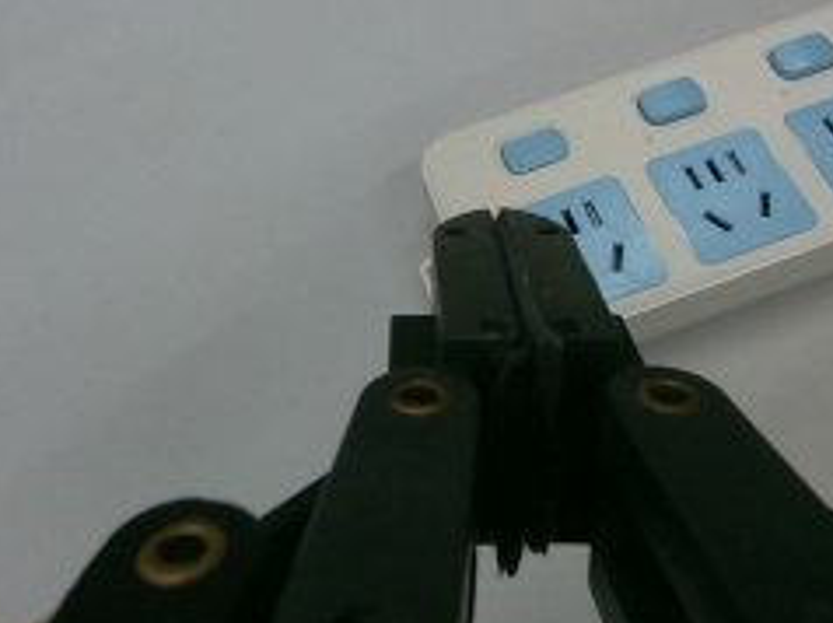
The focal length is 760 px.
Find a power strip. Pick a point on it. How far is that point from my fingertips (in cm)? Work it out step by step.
Where the fingertips would meet: at (498, 271), depth ≈ 11.4 cm
Power strip: at (775, 155), depth ≈ 20.6 cm
Forward = object depth - fingertip depth = 20.6 - 11.4 = 9.2 cm
Right of the fingertips ≈ 8.3 cm
Down from the fingertips ≈ -2.5 cm
Straight-line distance = √(forward² + right² + down²) = √(9.2² + 8.3² + (-2.5)²) = 12.6 cm
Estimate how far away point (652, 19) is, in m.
0.276
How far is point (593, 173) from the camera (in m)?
0.211
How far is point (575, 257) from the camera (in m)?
0.107
